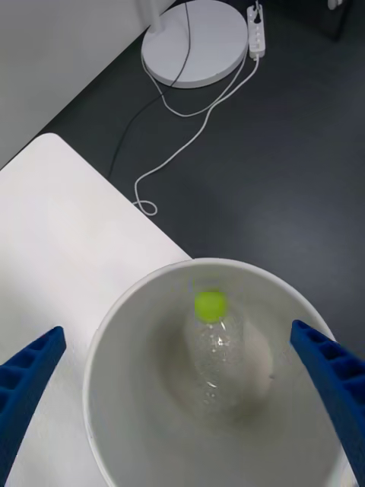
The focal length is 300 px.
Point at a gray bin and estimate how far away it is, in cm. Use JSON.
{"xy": [129, 396], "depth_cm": 30.6}
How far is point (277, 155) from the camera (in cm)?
131.2
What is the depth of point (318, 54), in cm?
146.1
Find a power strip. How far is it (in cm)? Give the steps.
Location: (256, 30)
Opposite edges: (248, 31), (264, 30)
Apparent span = √((264 - 248)² + (31 - 30)²) = 16 px
Physical span ≈ 7.9 cm
Distance = focal length × physical span / apparent span = 300 × 7.9 / 16 = 148.1 cm
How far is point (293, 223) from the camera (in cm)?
120.4
